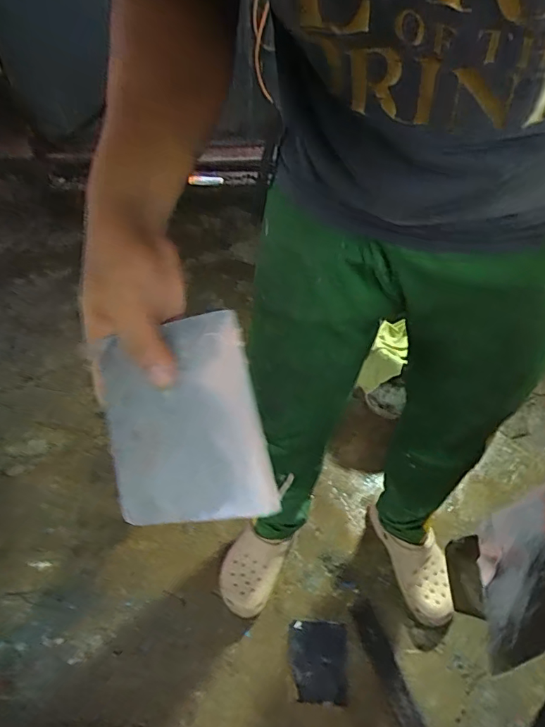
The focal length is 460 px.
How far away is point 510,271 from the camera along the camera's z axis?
46.6 cm

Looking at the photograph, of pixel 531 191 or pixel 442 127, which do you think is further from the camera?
pixel 531 191

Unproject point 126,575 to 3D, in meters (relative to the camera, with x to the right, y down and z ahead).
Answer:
(-0.327, 0.473, 1.027)

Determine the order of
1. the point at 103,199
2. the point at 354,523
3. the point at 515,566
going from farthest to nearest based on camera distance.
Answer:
1. the point at 354,523
2. the point at 103,199
3. the point at 515,566

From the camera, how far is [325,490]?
46.00 inches

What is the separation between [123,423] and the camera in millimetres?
280

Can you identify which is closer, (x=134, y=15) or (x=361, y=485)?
(x=134, y=15)

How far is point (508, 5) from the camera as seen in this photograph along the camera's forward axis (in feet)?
0.709

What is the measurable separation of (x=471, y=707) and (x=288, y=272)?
907 mm

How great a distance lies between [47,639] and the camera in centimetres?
94.9

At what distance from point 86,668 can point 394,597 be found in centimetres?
64.9

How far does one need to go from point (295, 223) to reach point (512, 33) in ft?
0.996

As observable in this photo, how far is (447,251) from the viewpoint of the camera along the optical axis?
46.0 centimetres

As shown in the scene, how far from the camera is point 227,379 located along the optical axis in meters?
0.326

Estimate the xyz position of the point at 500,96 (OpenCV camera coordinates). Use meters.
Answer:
(0.134, -0.156, 0.269)

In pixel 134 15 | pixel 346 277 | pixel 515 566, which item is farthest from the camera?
pixel 346 277

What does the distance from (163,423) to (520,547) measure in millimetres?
240

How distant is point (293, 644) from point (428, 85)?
0.996m

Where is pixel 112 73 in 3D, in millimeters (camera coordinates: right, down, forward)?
(-124, -224, 355)

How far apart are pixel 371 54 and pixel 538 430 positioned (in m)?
1.249

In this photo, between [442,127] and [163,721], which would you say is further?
[163,721]

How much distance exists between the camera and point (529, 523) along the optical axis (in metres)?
0.302

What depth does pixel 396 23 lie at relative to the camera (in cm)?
25.3
